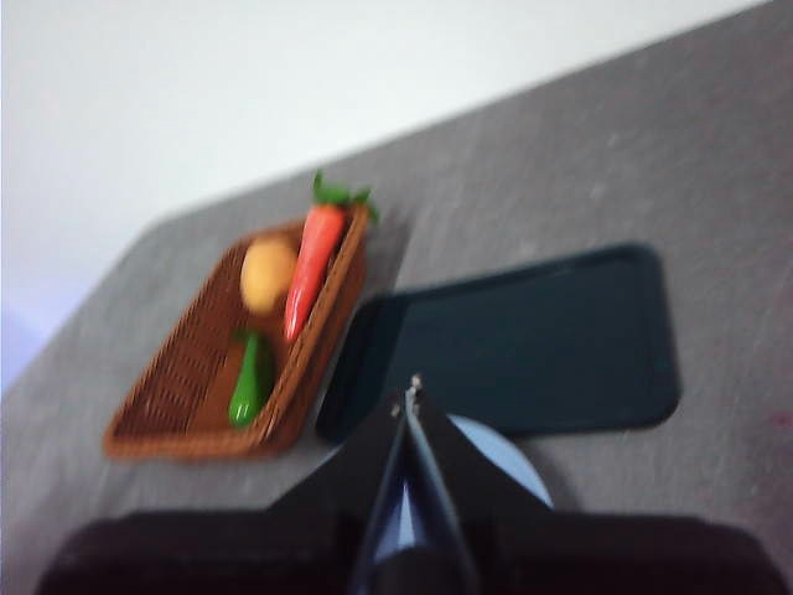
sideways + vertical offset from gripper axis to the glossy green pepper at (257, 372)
0.13 m to the left / 0.17 m down

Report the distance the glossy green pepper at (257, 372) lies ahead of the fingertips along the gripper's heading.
0.32 m

